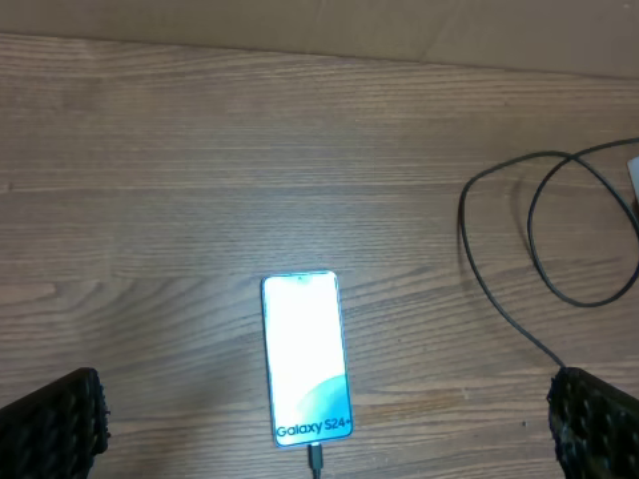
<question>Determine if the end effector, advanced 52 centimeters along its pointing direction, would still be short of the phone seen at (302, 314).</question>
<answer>no</answer>
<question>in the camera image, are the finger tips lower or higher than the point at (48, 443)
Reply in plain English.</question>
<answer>The finger tips are higher in the camera image.</answer>
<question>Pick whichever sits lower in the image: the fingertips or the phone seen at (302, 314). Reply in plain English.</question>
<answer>In the image, the fingertips appear lower than the phone seen at (302, 314).</answer>
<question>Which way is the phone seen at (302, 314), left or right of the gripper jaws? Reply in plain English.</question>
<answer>The phone seen at (302, 314) is positioned to the gripper's left.</answer>
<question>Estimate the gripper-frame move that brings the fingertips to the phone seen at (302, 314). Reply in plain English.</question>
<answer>The TCP reaches the phone seen at (302, 314) after a tool-frame translation of 1.1 centimeters left, 17.8 centimeters down and 27.6 centimeters forward.</answer>
